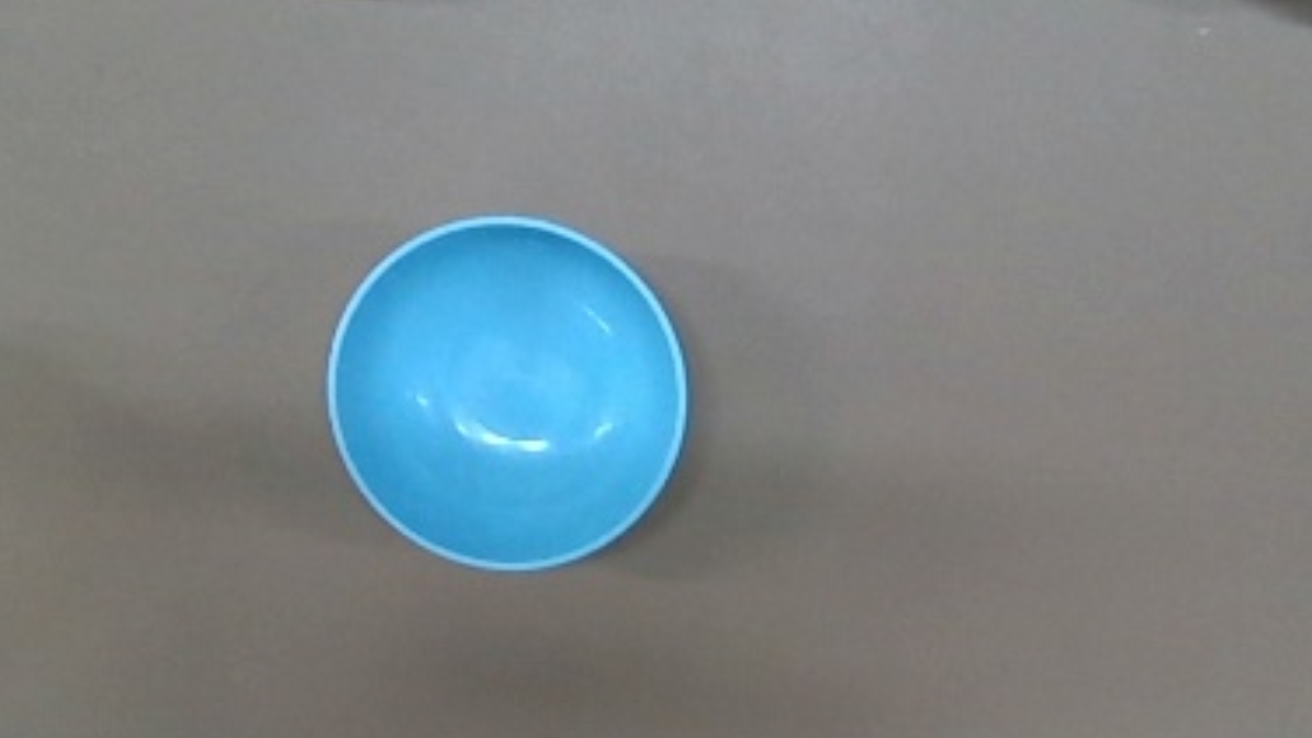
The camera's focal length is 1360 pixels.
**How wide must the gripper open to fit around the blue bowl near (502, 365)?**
I'd estimate 5.4in.

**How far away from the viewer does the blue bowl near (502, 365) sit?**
Estimated at 21.9in.

